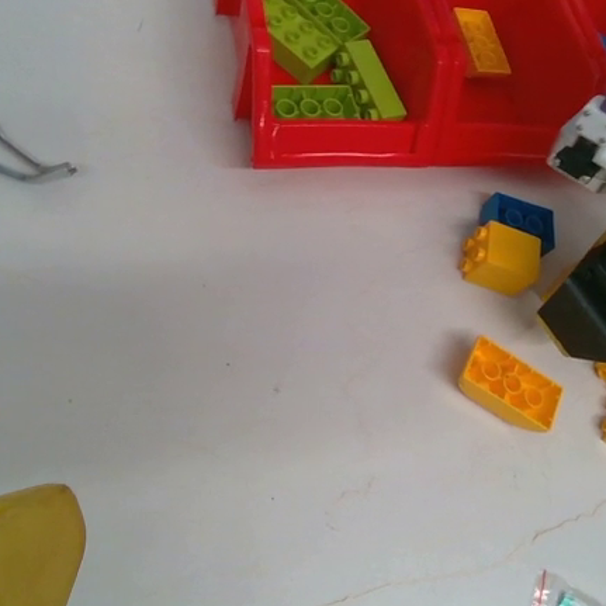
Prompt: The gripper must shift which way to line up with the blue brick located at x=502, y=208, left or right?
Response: Looks like right.

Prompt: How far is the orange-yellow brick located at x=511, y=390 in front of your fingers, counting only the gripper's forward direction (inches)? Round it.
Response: 8 in from the fingertips.

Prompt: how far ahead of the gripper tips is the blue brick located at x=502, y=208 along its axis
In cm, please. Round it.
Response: 31 cm from the fingertips.

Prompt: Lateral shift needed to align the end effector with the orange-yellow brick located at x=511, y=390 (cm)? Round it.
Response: Best guess: 9 cm right.

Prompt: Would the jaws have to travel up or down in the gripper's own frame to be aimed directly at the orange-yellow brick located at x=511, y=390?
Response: Move down.

